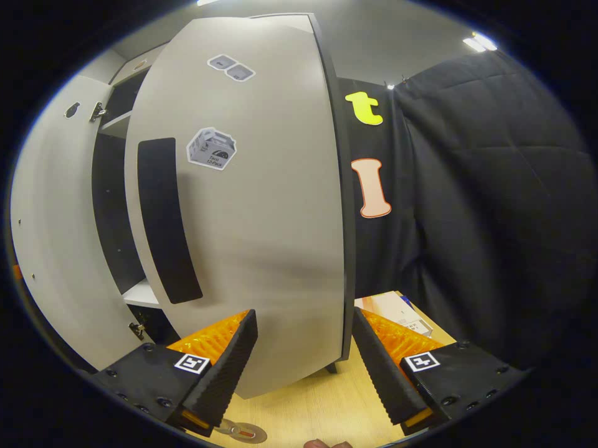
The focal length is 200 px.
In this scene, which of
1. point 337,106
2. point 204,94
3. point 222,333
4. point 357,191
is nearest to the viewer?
point 222,333

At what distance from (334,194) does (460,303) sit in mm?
922

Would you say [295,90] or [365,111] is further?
[365,111]

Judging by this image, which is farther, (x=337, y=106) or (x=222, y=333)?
(x=337, y=106)

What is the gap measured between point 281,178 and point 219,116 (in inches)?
4.46

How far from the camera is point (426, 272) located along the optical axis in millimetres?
855

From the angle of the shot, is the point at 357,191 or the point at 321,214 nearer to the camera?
the point at 321,214

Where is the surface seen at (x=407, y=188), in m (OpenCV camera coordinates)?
(0.565, -0.213, 0.912)

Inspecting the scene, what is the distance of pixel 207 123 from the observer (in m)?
0.172

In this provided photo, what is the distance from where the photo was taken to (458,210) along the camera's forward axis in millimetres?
657

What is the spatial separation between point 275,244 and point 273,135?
15.0 cm

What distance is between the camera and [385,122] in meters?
0.898

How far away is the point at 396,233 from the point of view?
0.922m

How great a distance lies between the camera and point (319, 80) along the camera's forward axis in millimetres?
228

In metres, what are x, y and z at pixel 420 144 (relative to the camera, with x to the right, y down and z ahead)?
(0.625, -0.472, 0.805)

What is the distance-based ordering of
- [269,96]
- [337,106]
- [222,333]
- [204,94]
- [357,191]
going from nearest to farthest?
[222,333]
[204,94]
[269,96]
[337,106]
[357,191]

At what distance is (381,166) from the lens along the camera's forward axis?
88.7 centimetres

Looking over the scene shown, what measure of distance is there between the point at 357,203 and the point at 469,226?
530 millimetres

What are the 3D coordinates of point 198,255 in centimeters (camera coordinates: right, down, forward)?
(-10.7, 3.7, 18.9)

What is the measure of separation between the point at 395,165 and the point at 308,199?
2.923 feet

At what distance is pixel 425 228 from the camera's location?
33.26 inches

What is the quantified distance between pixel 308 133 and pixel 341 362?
657mm

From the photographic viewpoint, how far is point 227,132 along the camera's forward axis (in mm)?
186
